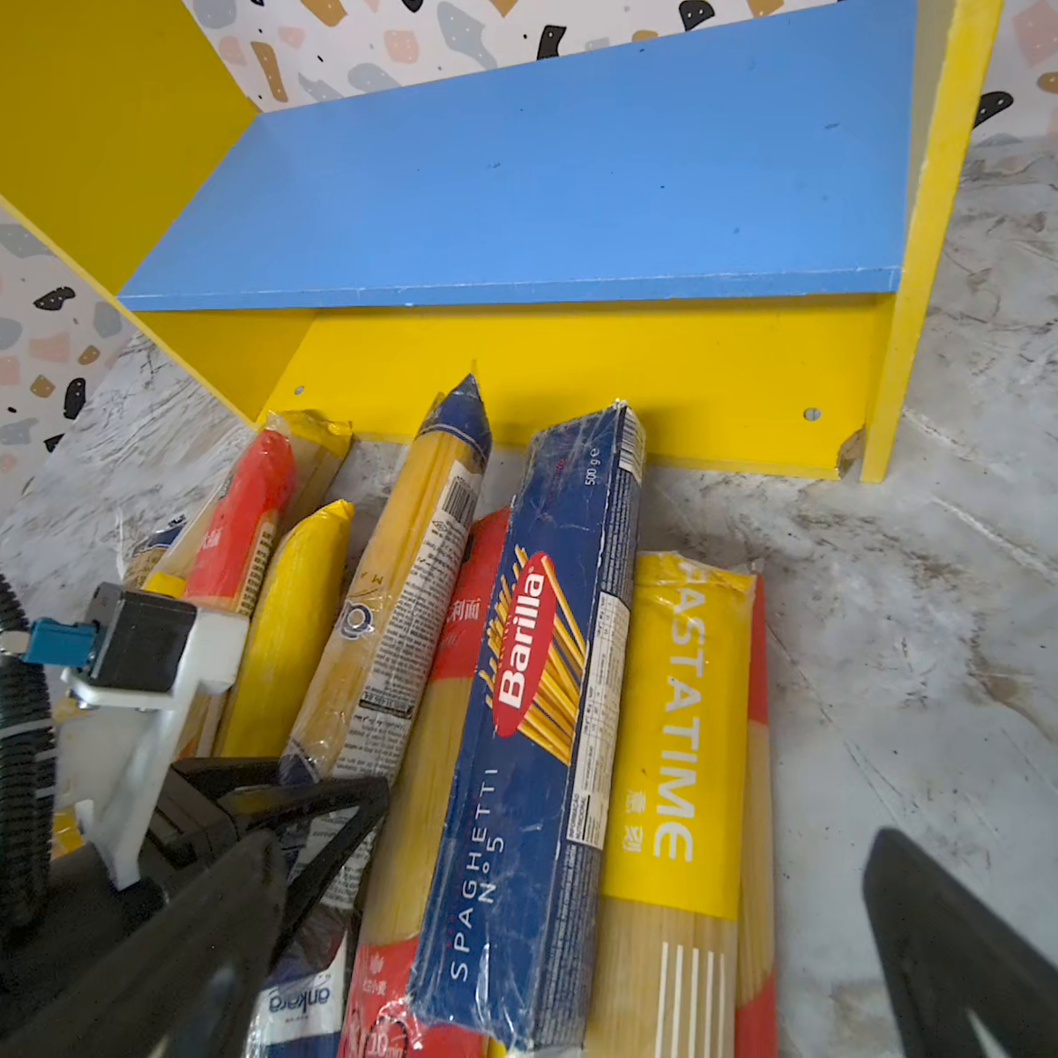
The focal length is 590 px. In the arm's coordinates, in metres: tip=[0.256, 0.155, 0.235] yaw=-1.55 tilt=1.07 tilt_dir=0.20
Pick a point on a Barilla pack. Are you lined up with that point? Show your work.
Barilla pack: pixel (502, 975)
Going straight down, the gripper lands at: (697, 901)
Gap right in the picture ~ -0.067 m
Gap up in the picture ~ -0.021 m
Picture right, in the arm's axes = (cos(yaw), sin(yaw)) = (cos(-1.55), sin(-1.55)) = (0.021, -1.000)
Picture up, in the arm's axes = (-sin(yaw), cos(yaw)) = (1.000, 0.021)
Move = gap right * picture right + gap up * picture up = -0.067 * (0.021, -1.000) + (-0.021) * (1.000, 0.021) = (-0.022, 0.067) m
Goal = tip + move = (0.256, 0.155) + (-0.022, 0.067) = (0.234, 0.222) m
Length of the move = sqrt((-0.022)**2 + 0.067**2) = 0.071 m
Lined up (within 0.02 m)? 0.071 >= 0.02, so no
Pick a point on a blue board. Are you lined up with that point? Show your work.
Blue board: pixel (690, 163)
Going straight down, the gripper lands at: (697, 901)
Gap right in the picture ~ 0.043 m
Gap up in the picture ~ 0.291 m
Picture right, in the arm's axes = (cos(yaw), sin(yaw)) = (cos(-1.55), sin(-1.55)) = (0.021, -1.000)
Picture up, in the arm's axes = (-sin(yaw), cos(yaw)) = (1.000, 0.021)
Move = gap right * picture right + gap up * picture up = 0.043 * (0.021, -1.000) + 0.291 * (1.000, 0.021) = (0.292, -0.037) m
Goal = tip + move = (0.256, 0.155) + (0.292, -0.037) = (0.548, 0.118) m
Length of the move = sqrt(0.292**2 + (-0.037)**2) = 0.294 m
Lined up (within 0.02 m)? 0.294 >= 0.02, so no
